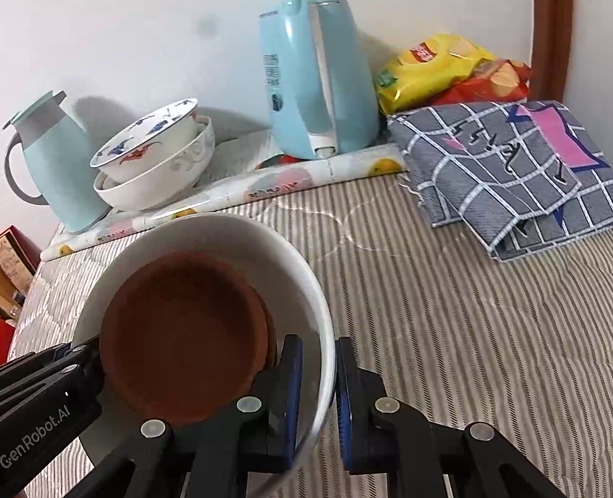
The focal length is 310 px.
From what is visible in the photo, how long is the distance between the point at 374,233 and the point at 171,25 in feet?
1.402

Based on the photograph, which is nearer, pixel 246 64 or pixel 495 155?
pixel 495 155

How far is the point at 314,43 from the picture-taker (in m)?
0.238

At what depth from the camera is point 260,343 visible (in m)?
0.113

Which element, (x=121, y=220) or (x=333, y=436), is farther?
(x=121, y=220)

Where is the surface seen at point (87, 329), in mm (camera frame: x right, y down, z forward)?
(-105, 36, 118)

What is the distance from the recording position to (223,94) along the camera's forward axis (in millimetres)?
447

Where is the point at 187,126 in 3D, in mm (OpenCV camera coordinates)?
(-155, -162, 362)

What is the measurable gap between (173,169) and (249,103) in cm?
20.0

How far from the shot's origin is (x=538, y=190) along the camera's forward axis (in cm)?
25.0

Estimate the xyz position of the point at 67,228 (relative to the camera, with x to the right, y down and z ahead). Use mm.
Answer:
(-425, -43, 432)

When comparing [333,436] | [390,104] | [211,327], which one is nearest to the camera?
[211,327]

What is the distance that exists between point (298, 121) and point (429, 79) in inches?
7.30

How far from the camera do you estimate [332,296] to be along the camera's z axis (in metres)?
0.263

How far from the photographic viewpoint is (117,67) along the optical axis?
375mm

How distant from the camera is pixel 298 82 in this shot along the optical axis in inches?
10.15

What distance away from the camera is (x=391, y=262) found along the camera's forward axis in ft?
0.895

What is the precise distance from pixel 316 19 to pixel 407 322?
28.5cm

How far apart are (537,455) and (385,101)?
41.7 centimetres

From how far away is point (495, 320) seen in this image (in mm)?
214

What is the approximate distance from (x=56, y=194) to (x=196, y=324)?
45.5 cm

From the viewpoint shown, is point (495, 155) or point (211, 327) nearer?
point (211, 327)

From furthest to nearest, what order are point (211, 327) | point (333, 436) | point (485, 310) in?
1. point (485, 310)
2. point (333, 436)
3. point (211, 327)
